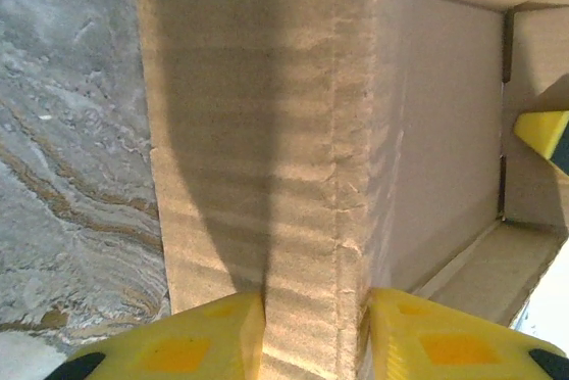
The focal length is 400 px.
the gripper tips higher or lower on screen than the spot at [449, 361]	higher
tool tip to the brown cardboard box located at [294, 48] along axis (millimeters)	6
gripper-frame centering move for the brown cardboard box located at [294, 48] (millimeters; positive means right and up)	(-4, 59)
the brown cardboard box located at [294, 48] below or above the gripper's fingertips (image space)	above
